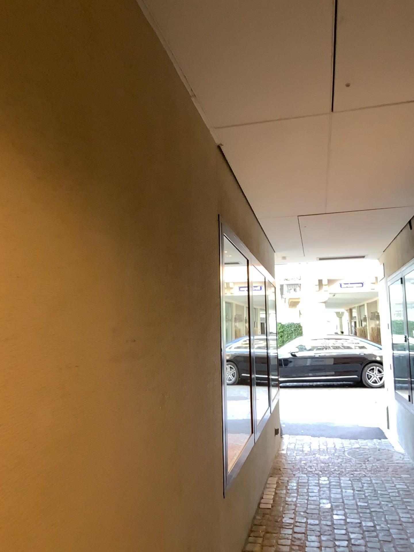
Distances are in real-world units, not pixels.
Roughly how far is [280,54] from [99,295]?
1.27m

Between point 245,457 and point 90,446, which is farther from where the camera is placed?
point 245,457

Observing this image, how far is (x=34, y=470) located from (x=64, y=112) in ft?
2.61

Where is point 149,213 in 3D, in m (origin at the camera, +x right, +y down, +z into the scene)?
(-0.21, -0.21, 1.63)

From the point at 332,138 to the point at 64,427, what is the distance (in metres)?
2.26

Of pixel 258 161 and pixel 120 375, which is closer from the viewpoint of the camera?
pixel 120 375

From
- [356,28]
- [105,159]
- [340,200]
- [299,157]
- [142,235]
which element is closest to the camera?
[105,159]

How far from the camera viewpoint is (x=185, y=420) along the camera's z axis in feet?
6.40

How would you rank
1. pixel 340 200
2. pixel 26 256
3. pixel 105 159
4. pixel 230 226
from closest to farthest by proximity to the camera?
pixel 26 256
pixel 105 159
pixel 230 226
pixel 340 200

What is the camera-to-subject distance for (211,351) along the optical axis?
242 centimetres

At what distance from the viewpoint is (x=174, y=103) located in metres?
1.99

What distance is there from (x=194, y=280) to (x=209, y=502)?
1.08 m

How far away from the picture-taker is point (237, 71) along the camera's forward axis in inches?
78.3

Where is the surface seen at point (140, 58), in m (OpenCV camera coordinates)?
(-0.23, -0.75, 1.61)

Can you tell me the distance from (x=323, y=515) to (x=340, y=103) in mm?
3129

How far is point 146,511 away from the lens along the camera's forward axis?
4.86 ft

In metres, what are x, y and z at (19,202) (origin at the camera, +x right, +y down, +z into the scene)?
(-0.37, -0.14, 0.92)

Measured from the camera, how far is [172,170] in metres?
1.91

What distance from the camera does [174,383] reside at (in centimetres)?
183

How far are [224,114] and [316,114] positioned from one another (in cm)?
48

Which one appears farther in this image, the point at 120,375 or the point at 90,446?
the point at 120,375

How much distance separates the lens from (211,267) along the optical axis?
2.49 metres

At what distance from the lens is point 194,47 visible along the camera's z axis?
1.83 m
